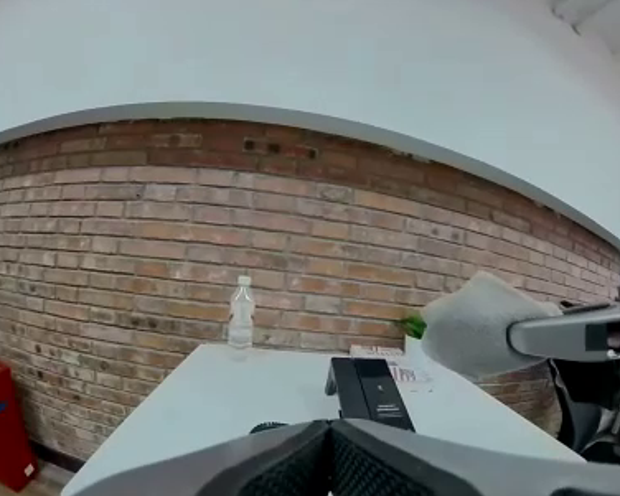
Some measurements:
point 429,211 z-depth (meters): 0.81
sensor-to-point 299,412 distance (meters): 0.40
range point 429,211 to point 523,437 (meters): 0.71
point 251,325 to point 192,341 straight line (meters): 0.26
